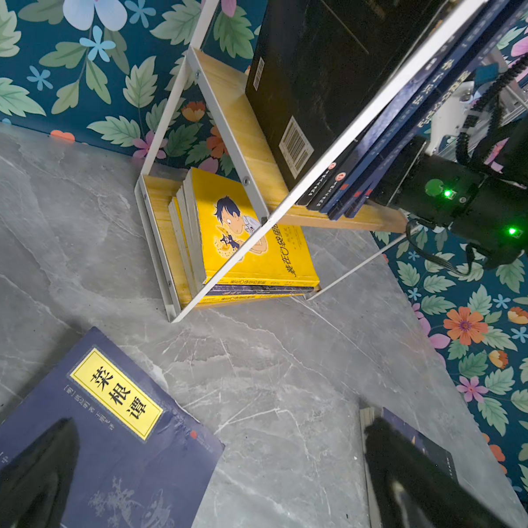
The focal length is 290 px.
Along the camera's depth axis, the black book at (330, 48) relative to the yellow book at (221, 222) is closer.
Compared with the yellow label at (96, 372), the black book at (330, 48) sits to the right in the photo.
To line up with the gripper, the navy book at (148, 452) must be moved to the right in this image.
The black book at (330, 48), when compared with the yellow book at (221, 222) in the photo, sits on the right.
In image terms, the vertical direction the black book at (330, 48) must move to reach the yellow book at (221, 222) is down.
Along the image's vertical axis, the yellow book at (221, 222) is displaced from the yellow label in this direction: up.
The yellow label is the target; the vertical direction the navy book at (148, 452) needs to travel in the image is up.
